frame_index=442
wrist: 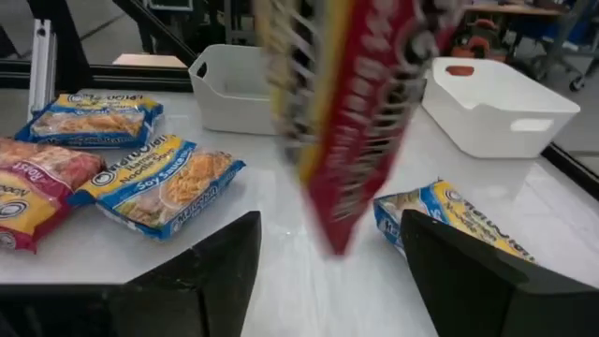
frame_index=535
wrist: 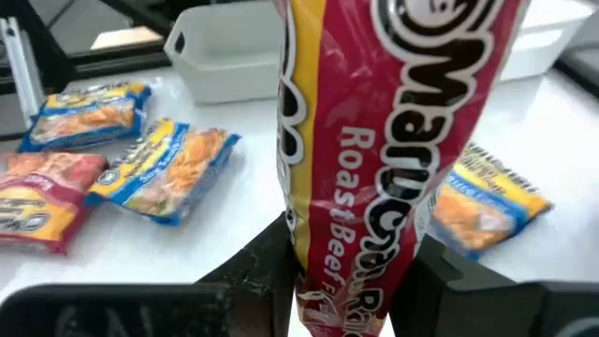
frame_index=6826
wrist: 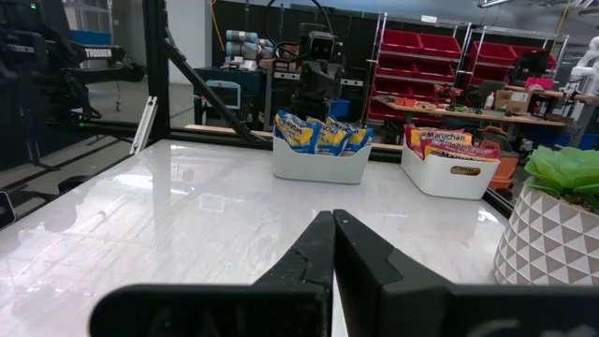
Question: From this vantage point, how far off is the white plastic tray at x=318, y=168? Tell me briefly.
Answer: About 22.8 inches.

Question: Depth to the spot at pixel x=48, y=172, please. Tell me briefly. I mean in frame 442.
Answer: The camera is 11.0 inches from the spot at pixel x=48, y=172.

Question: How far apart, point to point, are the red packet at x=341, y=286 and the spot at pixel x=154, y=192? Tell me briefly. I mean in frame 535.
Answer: Approximately 10.0 inches.

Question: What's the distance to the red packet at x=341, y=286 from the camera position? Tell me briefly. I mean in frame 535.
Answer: It's 3.0 inches away.

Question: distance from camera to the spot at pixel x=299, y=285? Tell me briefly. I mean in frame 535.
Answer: 3.3 inches from the camera.

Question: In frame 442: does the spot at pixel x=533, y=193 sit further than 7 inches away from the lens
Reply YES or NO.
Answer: YES

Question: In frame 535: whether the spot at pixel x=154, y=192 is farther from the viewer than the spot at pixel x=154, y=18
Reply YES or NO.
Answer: NO

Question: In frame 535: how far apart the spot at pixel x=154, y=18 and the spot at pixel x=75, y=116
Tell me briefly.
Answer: Straight line: 7.3 inches.

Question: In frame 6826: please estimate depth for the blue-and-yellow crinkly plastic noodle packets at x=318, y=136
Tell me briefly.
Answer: It's 22.7 inches away.

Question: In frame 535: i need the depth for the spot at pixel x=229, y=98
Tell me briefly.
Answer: I'd estimate 16.0 inches.

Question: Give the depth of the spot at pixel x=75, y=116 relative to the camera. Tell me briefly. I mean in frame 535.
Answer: I'd say 14.3 inches.

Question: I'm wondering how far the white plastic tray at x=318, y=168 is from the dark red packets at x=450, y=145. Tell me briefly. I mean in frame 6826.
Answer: The distance is about 9.8 inches.

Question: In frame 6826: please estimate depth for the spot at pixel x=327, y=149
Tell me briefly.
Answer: Depth: 23.4 inches.

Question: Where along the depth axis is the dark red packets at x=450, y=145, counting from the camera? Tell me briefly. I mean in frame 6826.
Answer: Looks like 22.3 inches.

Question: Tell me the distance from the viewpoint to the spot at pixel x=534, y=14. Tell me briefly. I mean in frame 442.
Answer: Depth: 109.9 inches.

